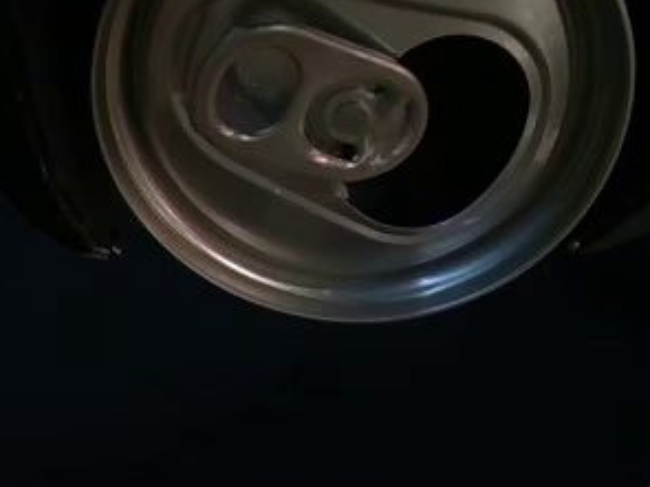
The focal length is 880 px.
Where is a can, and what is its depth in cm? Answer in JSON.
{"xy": [364, 56], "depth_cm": 7.8}
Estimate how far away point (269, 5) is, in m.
0.077
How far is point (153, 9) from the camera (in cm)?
7.7
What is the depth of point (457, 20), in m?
0.078
